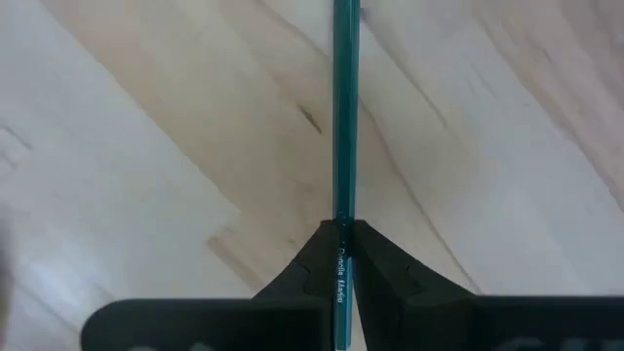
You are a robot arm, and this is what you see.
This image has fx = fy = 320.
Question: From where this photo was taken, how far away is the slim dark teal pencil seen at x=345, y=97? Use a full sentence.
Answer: The slim dark teal pencil seen at x=345, y=97 has a depth from the camera of 112 mm.

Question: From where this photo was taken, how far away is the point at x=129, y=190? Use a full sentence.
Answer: The point at x=129, y=190 has a depth from the camera of 124 mm.

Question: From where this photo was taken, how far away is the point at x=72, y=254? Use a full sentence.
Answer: The point at x=72, y=254 has a depth from the camera of 132 mm.

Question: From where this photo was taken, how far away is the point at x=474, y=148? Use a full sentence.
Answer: The point at x=474, y=148 has a depth from the camera of 115 mm.

